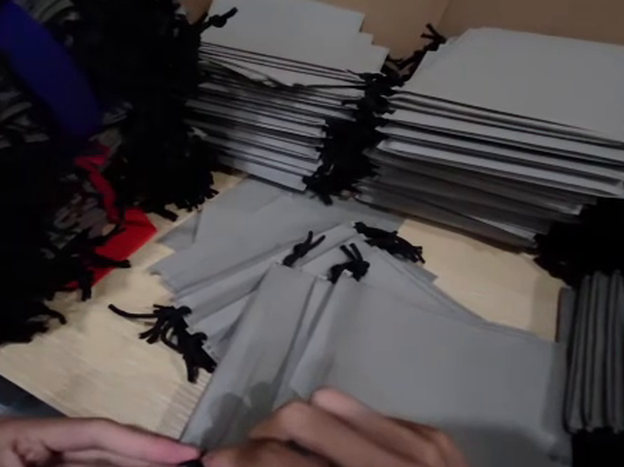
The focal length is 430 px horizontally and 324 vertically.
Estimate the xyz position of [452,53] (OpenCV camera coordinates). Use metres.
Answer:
(0.129, -0.226, 0.434)

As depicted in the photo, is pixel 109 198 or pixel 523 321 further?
pixel 523 321

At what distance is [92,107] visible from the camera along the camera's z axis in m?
0.254

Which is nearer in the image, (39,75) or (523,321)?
(39,75)

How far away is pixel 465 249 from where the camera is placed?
413 mm

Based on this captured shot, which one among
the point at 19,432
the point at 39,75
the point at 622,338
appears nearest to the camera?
the point at 19,432

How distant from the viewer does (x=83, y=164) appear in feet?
0.899

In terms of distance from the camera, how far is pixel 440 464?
187mm

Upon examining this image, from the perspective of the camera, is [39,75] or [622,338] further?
[622,338]

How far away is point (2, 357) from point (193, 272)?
0.148 metres

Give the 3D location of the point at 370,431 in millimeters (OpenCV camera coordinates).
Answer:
(25, 114, 189)

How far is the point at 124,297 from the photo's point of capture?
31.3 cm

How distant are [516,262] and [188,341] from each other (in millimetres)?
301

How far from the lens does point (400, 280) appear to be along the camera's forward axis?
34.7cm

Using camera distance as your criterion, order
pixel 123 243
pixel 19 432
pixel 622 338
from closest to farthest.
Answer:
1. pixel 19 432
2. pixel 622 338
3. pixel 123 243

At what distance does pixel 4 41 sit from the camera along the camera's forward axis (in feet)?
0.618

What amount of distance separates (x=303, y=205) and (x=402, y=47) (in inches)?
12.08

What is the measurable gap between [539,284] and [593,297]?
1.83 inches

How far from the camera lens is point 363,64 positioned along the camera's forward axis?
0.508m

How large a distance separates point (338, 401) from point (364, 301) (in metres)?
0.120

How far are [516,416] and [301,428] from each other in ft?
0.532

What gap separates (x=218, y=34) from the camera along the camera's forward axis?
0.464 m

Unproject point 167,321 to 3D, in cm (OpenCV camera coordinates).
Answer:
(-9.9, 8.0, 28.5)
